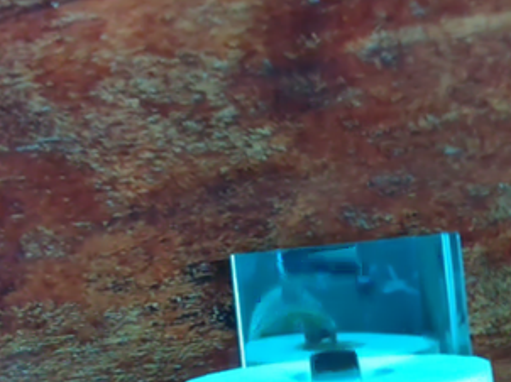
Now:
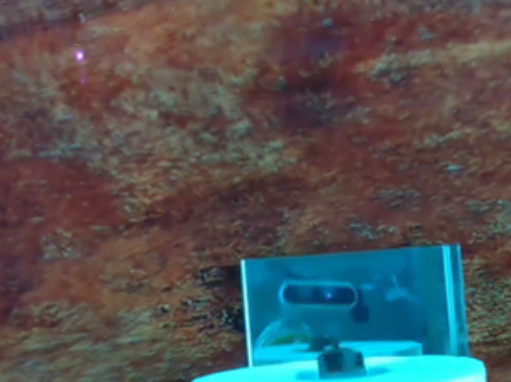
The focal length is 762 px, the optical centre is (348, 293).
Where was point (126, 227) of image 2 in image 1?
[109, 222]
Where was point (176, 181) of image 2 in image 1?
[161, 173]
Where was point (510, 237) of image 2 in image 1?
out of view
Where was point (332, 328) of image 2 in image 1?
[328, 323]
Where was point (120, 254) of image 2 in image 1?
[105, 251]
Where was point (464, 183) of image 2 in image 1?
[463, 166]
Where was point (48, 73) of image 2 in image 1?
[21, 63]
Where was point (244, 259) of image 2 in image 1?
[234, 253]
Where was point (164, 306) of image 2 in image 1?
[153, 305]
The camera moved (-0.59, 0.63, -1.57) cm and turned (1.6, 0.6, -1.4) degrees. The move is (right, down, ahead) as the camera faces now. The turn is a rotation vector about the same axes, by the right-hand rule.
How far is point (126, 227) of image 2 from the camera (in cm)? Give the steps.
In image 1: (109, 222)
Lens distortion: small
Without the rotation = (109, 222) rotated by (-1.6, -0.6, 1.4) degrees = (102, 237)
Disparity in x = 102 - 126 = -24 px
Pixels from centre = 102 - 348 = -246 px
Depth = (focal length * move right - pixels from centre * move ahead) / disparity = (762 * (-0.59) - (-246) * (-1.57)) / (-24) = (-449.58 - 386.22) / (-24) = -835.8 / (-24) = 34.8 cm
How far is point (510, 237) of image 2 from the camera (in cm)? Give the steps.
In image 1: out of view, so can't triangulate
Estimated depth: about 36.1 cm
